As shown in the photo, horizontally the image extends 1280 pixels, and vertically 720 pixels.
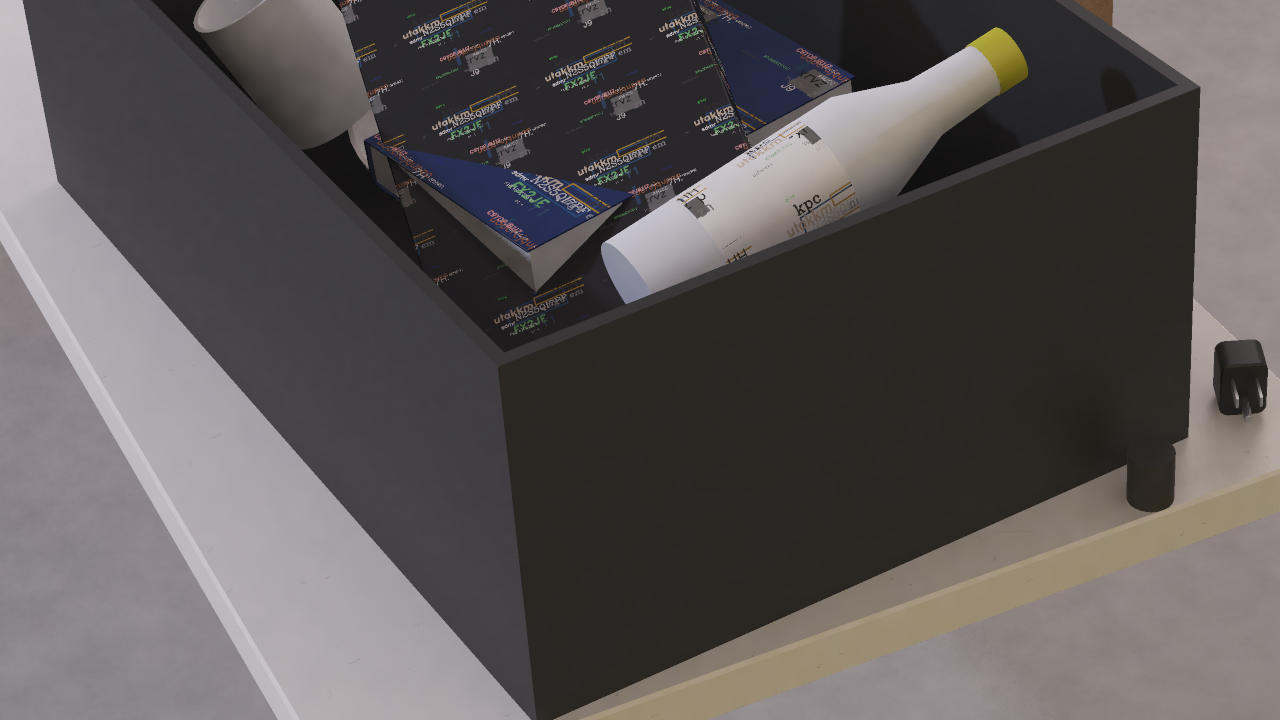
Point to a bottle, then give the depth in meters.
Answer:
(810, 171), 1.726 meters

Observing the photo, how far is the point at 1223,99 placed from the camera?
328.4 cm

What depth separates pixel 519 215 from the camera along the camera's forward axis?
180.4 centimetres

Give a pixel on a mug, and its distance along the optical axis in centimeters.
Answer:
[290, 63], 203.4 centimeters

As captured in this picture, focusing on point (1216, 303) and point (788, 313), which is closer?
point (788, 313)

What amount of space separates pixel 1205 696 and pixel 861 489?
928 mm

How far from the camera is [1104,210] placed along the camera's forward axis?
1.762 m

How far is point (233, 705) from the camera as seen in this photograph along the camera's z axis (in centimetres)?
268.8

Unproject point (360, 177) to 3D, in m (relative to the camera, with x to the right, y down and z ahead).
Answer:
(-0.169, -0.110, 2.136)

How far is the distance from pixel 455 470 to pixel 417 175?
0.207 m

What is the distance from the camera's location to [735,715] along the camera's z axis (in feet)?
8.669

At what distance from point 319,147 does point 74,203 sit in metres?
0.153

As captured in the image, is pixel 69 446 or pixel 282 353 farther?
pixel 69 446

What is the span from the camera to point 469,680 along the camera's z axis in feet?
5.786

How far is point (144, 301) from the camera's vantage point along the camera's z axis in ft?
6.726

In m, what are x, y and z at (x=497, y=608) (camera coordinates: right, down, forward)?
(-0.070, 0.121, 1.722)

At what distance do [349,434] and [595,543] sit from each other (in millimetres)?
196

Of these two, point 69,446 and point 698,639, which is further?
point 69,446

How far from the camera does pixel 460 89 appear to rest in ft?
6.148
